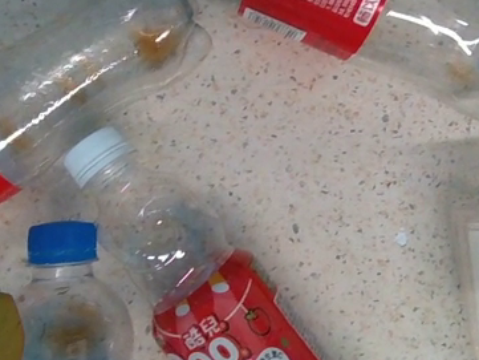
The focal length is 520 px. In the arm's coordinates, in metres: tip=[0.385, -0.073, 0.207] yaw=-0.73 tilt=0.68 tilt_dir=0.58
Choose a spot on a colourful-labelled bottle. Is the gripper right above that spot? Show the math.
Colourful-labelled bottle: pixel (222, 328)
Spot straight below the gripper: (212, 267)
Error right in the image ≈ 0.004 m
Error up in the image ≈ -0.025 m
Image right, in the arm's axes = (cos(yaw), sin(yaw)) = (cos(-0.73), sin(-0.73)) = (0.745, -0.667)
Image up, in the arm's axes = (-sin(yaw), cos(yaw)) = (0.667, 0.745)
Move = error right · image right + error up · image up = 0.004 · (0.745, -0.667) + (-0.025) · (0.667, 0.745) = (-0.014, -0.021) m
Goal = tip + move = (0.385, -0.073) + (-0.014, -0.021) = (0.371, -0.094) m
Distance to move = √((-0.014)² + (-0.021)²) = 0.025 m
Lined up (within 0.02 m)? 0.025 ≥ 0.02, so no
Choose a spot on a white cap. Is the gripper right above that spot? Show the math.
White cap: pixel (104, 145)
Spot straight below the gripper: (212, 267)
Error right in the image ≈ -0.052 m
Error up in the image ≈ 0.055 m
Image right, in the arm's axes = (cos(yaw), sin(yaw)) = (cos(-0.73), sin(-0.73)) = (0.745, -0.667)
Image up, in the arm's axes = (-sin(yaw), cos(yaw)) = (0.667, 0.745)
Move = error right · image right + error up · image up = -0.052 · (0.745, -0.667) + 0.055 · (0.667, 0.745) = (-0.002, 0.076) m
Goal = tip + move = (0.385, -0.073) + (-0.002, 0.076) = (0.383, 0.003) m
Distance to move = √((-0.002)² + 0.076²) = 0.076 m
Lined up (within 0.02 m)? 0.076 ≥ 0.02, so no
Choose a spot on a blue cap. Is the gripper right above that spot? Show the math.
Blue cap: pixel (53, 242)
Spot straight below the gripper: (212, 267)
Error right in the image ≈ -0.070 m
Error up in the image ≈ 0.010 m
Image right, in the arm's axes = (cos(yaw), sin(yaw)) = (cos(-0.73), sin(-0.73)) = (0.745, -0.667)
Image up, in the arm's axes = (-sin(yaw), cos(yaw)) = (0.667, 0.745)
Move = error right · image right + error up · image up = -0.070 · (0.745, -0.667) + 0.010 · (0.667, 0.745) = (-0.045, 0.054) m
Goal = tip + move = (0.385, -0.073) + (-0.045, 0.054) = (0.340, -0.019) m
Distance to move = √((-0.045)² + 0.054²) = 0.070 m
Lined up (within 0.02 m)? 0.070 ≥ 0.02, so no
